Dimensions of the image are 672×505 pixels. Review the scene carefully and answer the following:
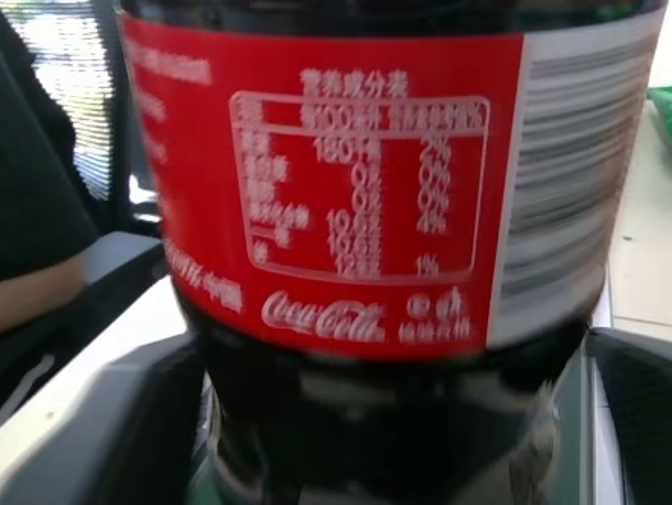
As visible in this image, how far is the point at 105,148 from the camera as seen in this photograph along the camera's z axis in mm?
691

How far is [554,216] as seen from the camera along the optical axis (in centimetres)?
6.1

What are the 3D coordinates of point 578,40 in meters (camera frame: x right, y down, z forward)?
(0.023, -0.020, 0.057)

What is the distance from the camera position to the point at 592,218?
0.064 metres

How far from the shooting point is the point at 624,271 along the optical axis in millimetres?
328

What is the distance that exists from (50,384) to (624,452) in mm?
249

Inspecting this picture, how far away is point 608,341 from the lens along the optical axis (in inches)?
3.55

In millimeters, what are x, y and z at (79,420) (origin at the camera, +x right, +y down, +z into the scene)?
(-29, 19, 66)

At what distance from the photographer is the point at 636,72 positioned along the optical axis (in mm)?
62

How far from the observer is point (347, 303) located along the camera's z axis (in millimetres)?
60

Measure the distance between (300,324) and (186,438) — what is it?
32mm

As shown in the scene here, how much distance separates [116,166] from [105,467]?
677mm

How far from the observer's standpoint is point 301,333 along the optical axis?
6.3cm

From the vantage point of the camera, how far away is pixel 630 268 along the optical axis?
1.081ft

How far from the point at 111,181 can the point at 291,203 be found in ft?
2.258

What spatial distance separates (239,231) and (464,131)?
0.078 feet

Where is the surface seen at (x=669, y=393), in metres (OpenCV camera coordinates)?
(0.042, 0.018, 0.073)

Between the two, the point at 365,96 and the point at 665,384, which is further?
the point at 665,384
